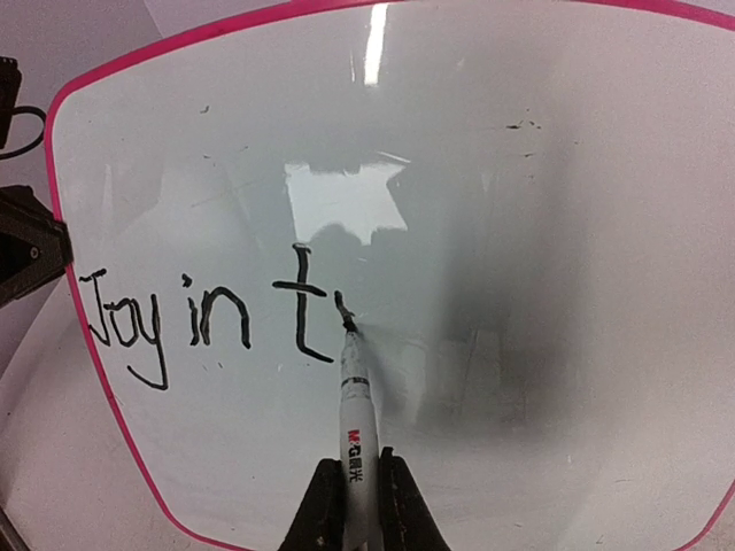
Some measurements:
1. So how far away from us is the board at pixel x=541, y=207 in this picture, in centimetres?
Approximately 11.9cm.
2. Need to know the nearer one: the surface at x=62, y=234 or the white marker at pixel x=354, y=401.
The white marker at pixel x=354, y=401.
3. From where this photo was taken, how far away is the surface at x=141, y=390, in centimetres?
Approximately 17.8cm.
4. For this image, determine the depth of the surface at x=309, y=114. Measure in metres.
Approximately 0.121m.
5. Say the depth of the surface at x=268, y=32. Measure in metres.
Approximately 0.113m.
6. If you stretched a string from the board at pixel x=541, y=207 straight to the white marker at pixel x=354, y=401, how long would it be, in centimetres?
Approximately 8.5cm.
